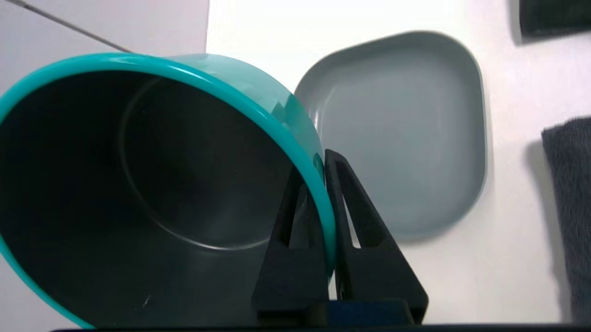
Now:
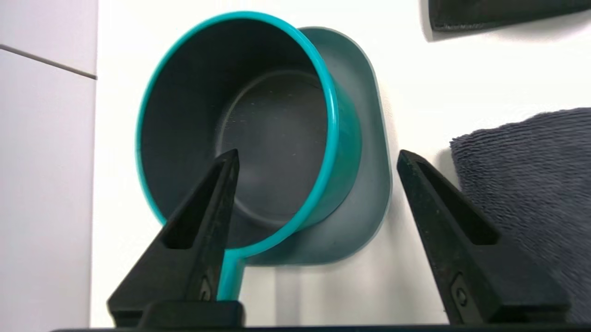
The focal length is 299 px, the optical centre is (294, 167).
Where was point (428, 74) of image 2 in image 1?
[517, 74]
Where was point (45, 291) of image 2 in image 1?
hidden
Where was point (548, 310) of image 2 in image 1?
on the gripper
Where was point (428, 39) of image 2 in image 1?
[516, 43]
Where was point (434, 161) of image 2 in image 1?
[522, 152]
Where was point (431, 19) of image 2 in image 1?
[521, 25]
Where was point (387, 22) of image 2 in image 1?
[475, 30]
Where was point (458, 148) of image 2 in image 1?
[551, 136]
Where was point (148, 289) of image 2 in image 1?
on the gripper
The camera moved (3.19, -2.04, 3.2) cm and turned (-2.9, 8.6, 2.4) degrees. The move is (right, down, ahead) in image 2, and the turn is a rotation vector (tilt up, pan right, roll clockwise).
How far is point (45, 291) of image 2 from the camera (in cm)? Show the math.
Match in image 1: hidden, so can't triangulate
Depth by eye ≈ 26.9 cm
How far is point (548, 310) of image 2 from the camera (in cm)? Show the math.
Match in image 1: it moves with the camera, so can't triangulate
Depth by eye ≈ 6.3 cm
